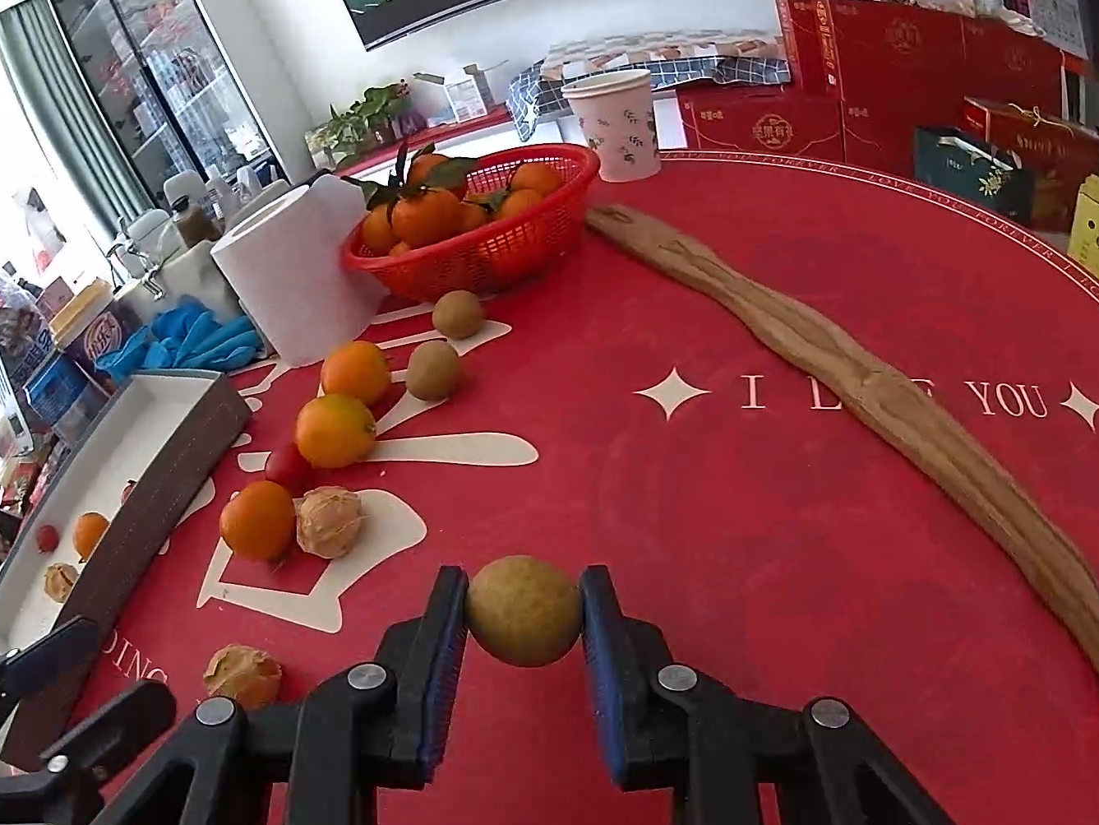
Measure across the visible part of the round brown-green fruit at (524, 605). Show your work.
Real span ≈ 2.5 cm
Edges: (524, 555), (524, 668)
Span in the image = 668 − 555 = 113 px
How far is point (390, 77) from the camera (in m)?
1.526
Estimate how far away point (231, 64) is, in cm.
128.1
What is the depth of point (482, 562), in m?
0.167
